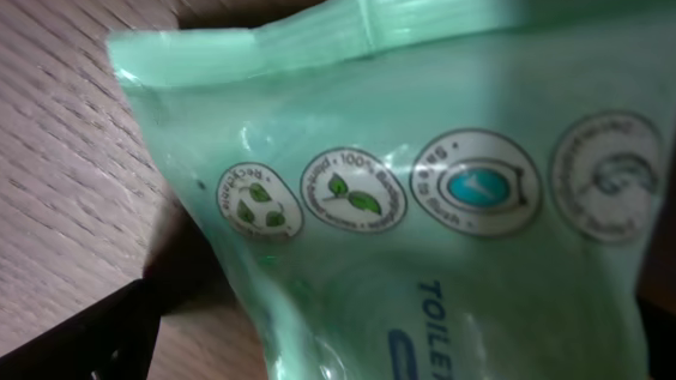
Q1. Looking at this frame, how far are the fingertips from the pale green toilet tissue pack, in meters?
A1. Straight-line range from the fingertips to the pale green toilet tissue pack: 0.050 metres.

